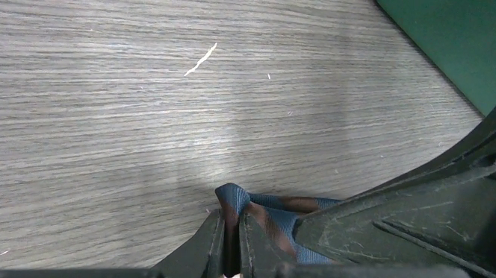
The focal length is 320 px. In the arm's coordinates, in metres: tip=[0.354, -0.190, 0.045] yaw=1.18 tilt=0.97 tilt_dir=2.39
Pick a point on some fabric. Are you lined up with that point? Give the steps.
Fabric: at (276, 212)
Going straight down, the gripper lands at: (205, 213)
Error right in the picture ≈ 0.035 m
Error up in the picture ≈ 0.001 m
Picture right, in the arm's axes = (cos(yaw), sin(yaw)) = (cos(1.18), sin(1.18)) = (0.381, 0.925)
Picture up, in the arm's axes = (-sin(yaw), cos(yaw)) = (-0.925, 0.381)
Move = error right × picture right + error up × picture up = 0.035 × (0.381, 0.925) + 0.001 × (-0.925, 0.381) = (0.012, 0.033) m
New position = tip + move = (0.354, -0.190) + (0.012, 0.033) = (0.366, -0.157) m
Length of the move = √(0.012² + 0.033²) = 0.035 m
Lined up (within 0.02 m)? 0.035 ≥ 0.02, so no
